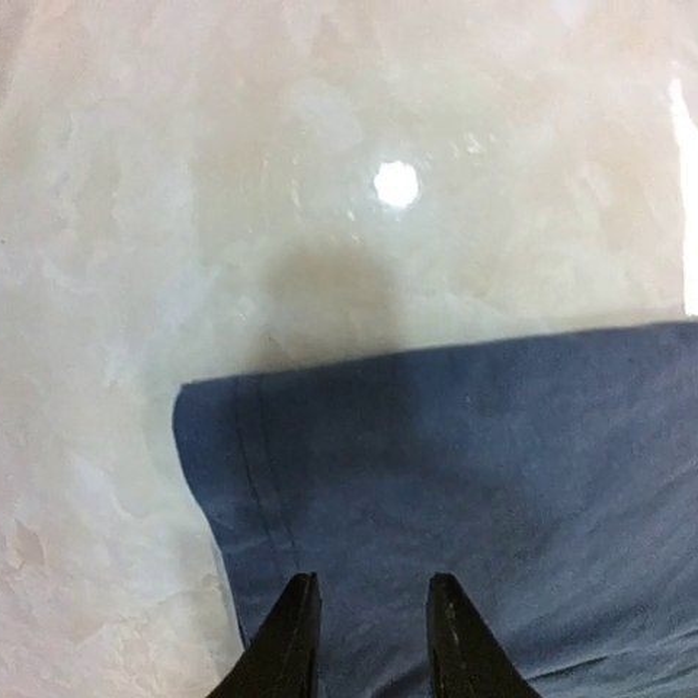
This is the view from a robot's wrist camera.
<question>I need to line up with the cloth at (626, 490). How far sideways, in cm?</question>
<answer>right: 8.5</answer>
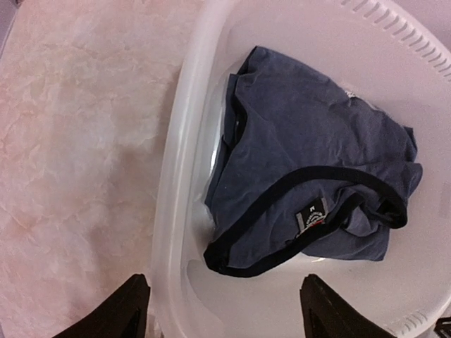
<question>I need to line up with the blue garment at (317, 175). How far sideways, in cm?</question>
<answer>right: 10.2</answer>
